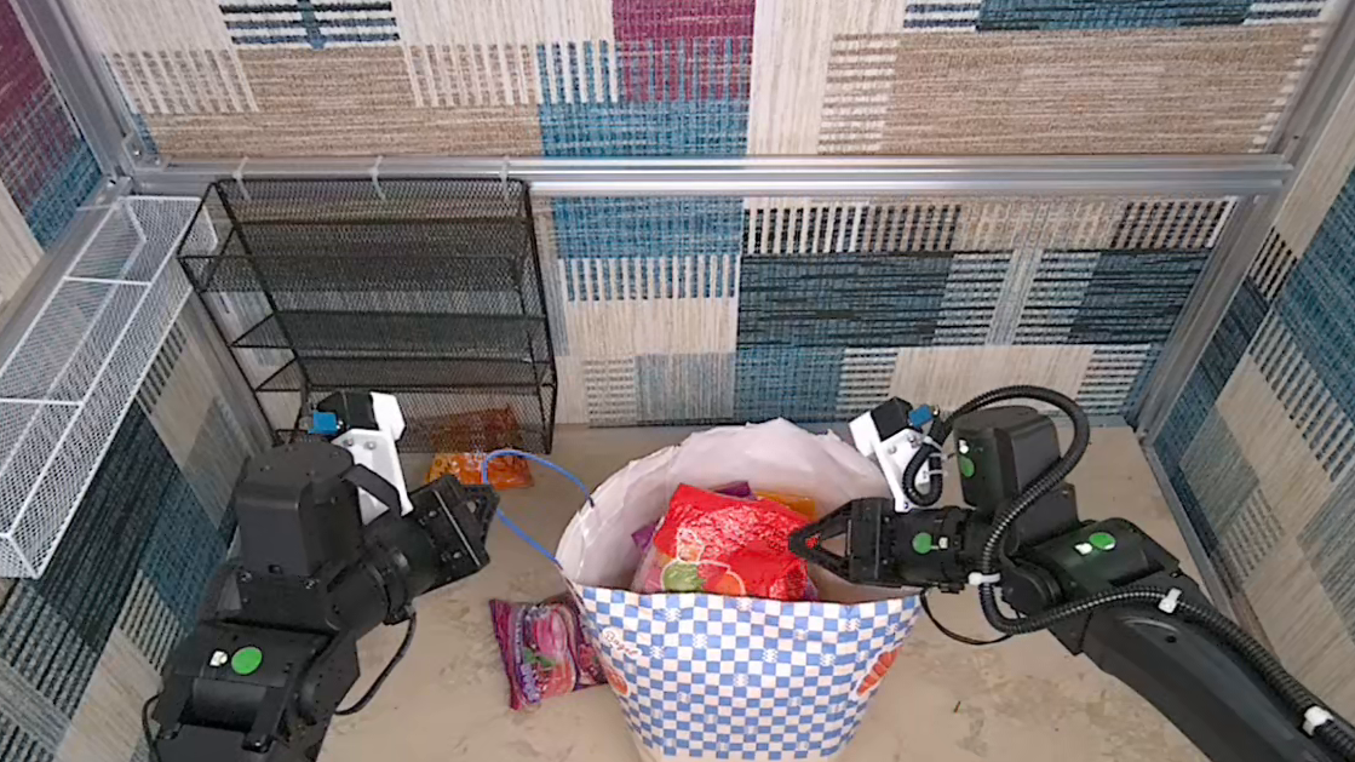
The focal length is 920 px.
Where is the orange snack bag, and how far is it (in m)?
(499, 470), 1.170 m
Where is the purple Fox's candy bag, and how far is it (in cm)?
(547, 653), 98.2 cm
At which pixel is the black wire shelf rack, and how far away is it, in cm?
(428, 296), 111.7 cm
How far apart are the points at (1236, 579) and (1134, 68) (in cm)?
59.5
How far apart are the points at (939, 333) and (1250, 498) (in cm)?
41.2
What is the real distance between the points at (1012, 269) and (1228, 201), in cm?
23.8
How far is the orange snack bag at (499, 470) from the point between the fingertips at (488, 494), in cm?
46.8
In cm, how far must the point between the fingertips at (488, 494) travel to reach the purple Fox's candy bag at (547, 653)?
31.6
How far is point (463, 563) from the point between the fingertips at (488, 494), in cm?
11.0
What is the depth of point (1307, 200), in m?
0.97
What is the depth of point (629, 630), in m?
0.75
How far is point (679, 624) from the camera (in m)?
0.75
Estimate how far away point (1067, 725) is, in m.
0.97
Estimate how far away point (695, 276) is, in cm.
110.6
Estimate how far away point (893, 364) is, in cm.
122.2
